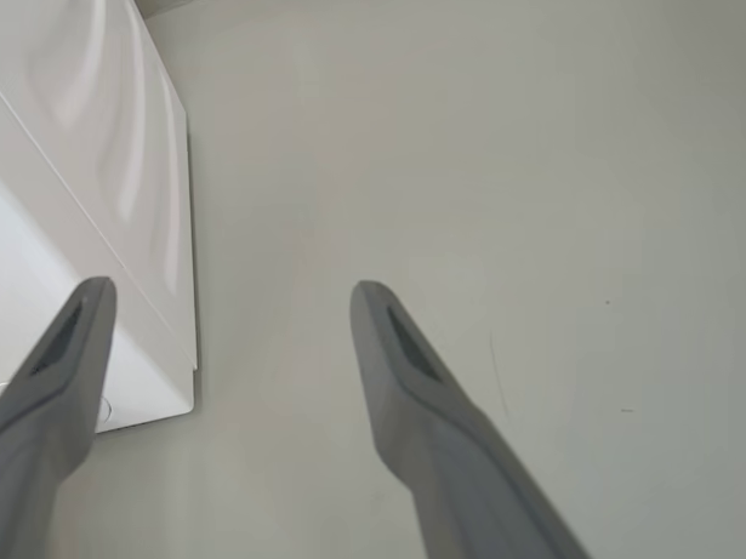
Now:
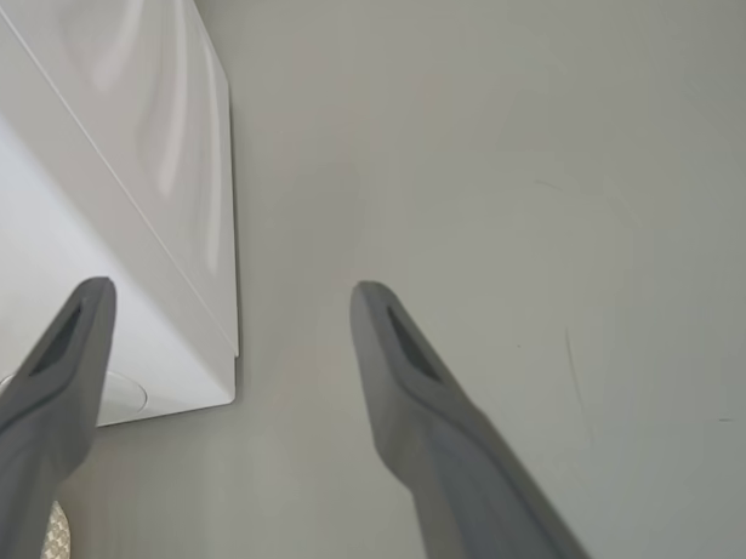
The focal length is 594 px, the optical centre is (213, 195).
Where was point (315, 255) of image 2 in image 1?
[267, 272]
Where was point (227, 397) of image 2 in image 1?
[187, 408]
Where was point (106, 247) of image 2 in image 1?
[71, 268]
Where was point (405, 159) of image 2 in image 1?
[349, 183]
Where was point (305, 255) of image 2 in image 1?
[258, 273]
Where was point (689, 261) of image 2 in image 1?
[593, 269]
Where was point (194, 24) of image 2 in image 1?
[153, 60]
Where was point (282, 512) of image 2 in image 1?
[236, 510]
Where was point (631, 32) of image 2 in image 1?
[547, 65]
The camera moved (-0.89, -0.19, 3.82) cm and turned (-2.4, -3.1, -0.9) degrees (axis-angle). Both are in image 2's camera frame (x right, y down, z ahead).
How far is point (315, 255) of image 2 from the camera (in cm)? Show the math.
Same point in image 1: (267, 272)
Lens distortion: small
Corrected for the turn = (267, 272) rotated by (2.4, 3.1, 0.9) degrees = (298, 248)
Disparity in x = 298 − 315 = -17 px
Pixels from centre = 298 − 213 = 85 px
Depth = (focal length × move right − pixels from centre × move ahead) ÷ disparity = (594 × (-0.89) − 85 × 3.82) ÷ (-17) = (-528.66 − 324.7) ÷ (-17) = -853.36 ÷ (-17) = 50.2 cm
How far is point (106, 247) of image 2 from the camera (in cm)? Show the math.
Same point in image 1: (71, 268)
Lens distortion: small
Corrected for the turn = (71, 268) rotated by (2.4, 3.1, 0.9) degrees = (104, 240)
Disparity in y = 240 − 247 = -7 px, too small to triangulate
Depth ≈ 29.5 cm
